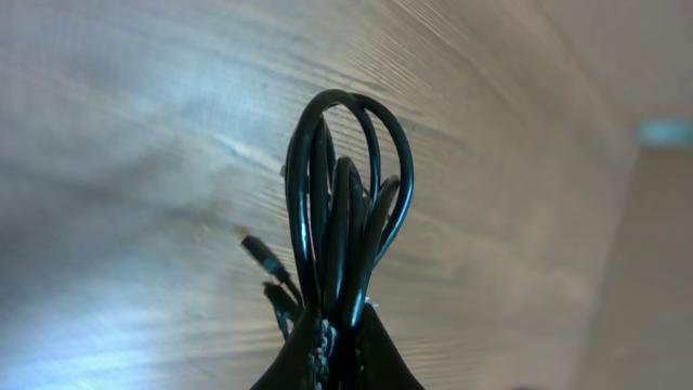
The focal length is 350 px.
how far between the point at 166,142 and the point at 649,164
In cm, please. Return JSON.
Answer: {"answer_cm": 101}
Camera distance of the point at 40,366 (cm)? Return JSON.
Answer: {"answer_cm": 26}
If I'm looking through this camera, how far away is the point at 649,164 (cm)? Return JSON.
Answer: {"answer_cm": 82}
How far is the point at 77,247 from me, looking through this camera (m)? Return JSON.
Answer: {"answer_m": 0.27}
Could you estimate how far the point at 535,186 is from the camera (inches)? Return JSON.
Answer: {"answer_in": 24}
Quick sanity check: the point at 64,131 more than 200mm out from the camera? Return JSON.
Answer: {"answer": true}
